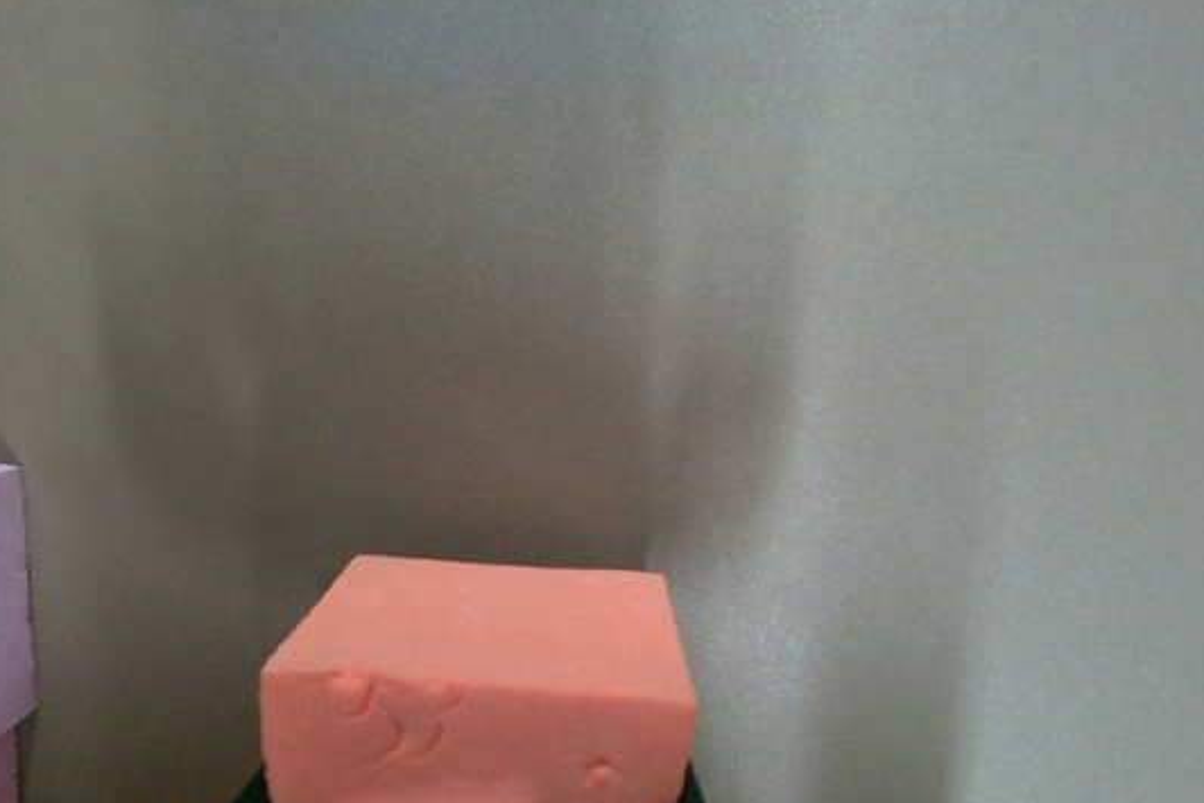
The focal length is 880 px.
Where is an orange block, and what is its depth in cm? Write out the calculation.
Pixel: (478, 727)
Endpoints: (270, 780), (682, 780)
Apparent size = 682 - 270 = 412 px
True size ~ 5.9 cm
Distance = focal length * true size / apparent size = 880 * 5.9 / 412 = 12.6 cm
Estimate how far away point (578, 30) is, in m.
0.17
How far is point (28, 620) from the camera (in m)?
0.21
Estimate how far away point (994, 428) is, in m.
0.18
